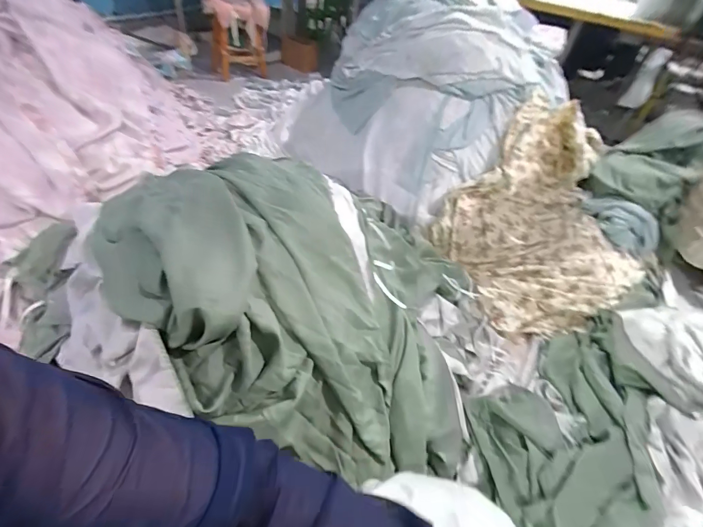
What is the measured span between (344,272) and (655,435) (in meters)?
0.787

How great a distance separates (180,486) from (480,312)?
3.490 ft

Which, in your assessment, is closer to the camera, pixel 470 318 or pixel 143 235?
pixel 143 235

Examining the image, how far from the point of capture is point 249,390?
0.567 metres

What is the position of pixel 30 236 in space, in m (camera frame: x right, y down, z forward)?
(-0.850, -0.070, 0.930)

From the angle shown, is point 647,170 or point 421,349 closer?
point 421,349

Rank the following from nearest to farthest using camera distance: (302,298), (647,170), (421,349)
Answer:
1. (302,298)
2. (421,349)
3. (647,170)

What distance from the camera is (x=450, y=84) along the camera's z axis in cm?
143.4

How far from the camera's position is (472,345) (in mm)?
1091

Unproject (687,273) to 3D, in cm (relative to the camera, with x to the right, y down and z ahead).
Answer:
(148.2, 4.4, 154.8)

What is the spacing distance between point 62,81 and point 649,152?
2508 millimetres

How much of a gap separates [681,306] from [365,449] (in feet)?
5.139

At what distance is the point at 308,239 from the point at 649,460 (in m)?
0.842

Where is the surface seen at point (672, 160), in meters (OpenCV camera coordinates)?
(1.612, -0.517, 1.761)

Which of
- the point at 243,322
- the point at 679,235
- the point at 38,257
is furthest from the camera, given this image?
the point at 679,235

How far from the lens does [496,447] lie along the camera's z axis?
2.645ft

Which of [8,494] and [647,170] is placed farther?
[647,170]

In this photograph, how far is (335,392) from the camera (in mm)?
660

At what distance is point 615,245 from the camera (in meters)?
1.430

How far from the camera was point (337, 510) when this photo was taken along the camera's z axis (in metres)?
0.263

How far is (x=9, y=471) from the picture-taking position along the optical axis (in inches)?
6.33

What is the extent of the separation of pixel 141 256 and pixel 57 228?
582 mm

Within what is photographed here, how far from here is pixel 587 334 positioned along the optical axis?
3.891 ft
